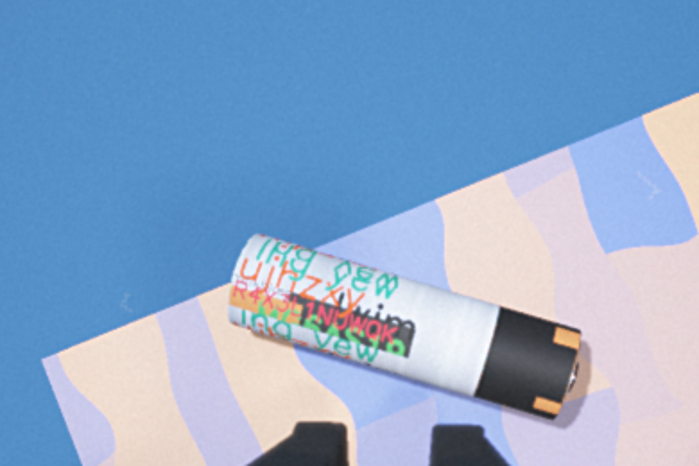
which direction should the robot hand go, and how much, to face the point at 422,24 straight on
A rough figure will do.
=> Go 0 centimeters to the right and 5 centimeters up.
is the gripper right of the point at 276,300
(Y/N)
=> Y
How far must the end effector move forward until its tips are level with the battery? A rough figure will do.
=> Estimated 4 centimeters.
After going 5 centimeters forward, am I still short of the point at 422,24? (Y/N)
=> Y
